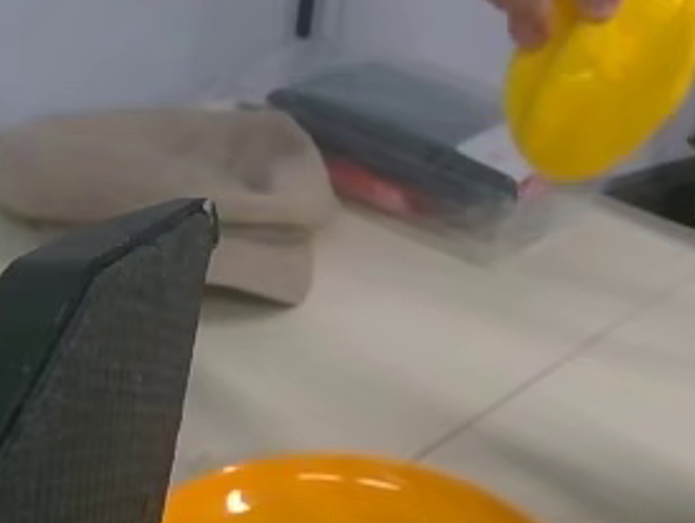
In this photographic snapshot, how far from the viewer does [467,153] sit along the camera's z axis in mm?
719

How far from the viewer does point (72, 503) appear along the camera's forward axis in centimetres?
7.3

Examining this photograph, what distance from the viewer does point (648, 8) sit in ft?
1.22

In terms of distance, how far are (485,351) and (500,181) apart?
0.526 ft

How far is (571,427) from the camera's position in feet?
1.75

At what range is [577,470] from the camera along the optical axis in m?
0.50

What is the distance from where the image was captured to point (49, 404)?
0.07 meters

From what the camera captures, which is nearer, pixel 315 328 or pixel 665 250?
pixel 315 328

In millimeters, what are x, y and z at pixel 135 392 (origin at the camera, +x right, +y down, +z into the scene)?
(-17, 10, 85)

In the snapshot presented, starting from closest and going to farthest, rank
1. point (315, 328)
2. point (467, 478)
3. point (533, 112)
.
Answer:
point (533, 112) → point (467, 478) → point (315, 328)

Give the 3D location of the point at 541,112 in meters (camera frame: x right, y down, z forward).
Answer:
(0.076, -0.058, 0.386)

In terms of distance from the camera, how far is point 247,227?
60.4cm

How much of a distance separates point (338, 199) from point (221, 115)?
10.9 cm

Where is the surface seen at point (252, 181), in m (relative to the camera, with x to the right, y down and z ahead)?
(-0.056, -0.049, 0.612)

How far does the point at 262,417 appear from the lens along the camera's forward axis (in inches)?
20.00

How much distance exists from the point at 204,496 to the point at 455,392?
17.2 centimetres

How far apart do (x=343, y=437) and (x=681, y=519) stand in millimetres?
165

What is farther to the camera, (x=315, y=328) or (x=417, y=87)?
(x=417, y=87)

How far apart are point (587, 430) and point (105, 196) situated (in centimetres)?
30.0

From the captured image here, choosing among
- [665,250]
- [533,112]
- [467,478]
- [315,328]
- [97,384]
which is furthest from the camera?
[665,250]

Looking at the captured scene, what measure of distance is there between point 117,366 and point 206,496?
1.175ft

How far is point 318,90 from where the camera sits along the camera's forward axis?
77.9 centimetres

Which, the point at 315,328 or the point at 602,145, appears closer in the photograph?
the point at 602,145
